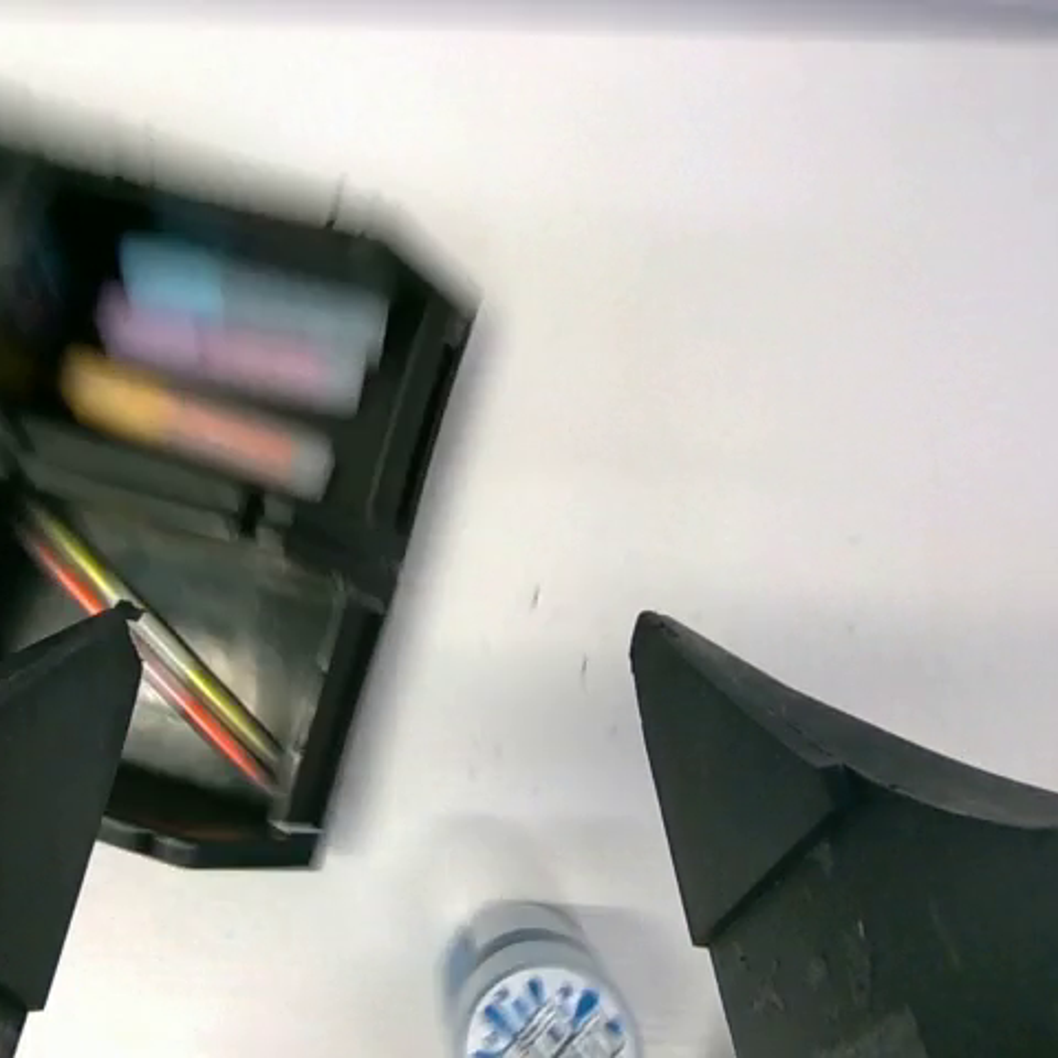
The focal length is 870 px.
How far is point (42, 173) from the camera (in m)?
0.32
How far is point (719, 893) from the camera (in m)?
0.11
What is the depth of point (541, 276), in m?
0.41
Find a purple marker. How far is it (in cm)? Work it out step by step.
Pixel: (287, 369)
Opposite edges: (98, 315), (360, 392)
Size in pixels = √((360 - 98)² + (392 - 315)²) = 273 px
True size ≈ 12.2 cm
Depth = focal length · true size / size in pixels = 870 · 12.2 / 273 = 38.9 cm
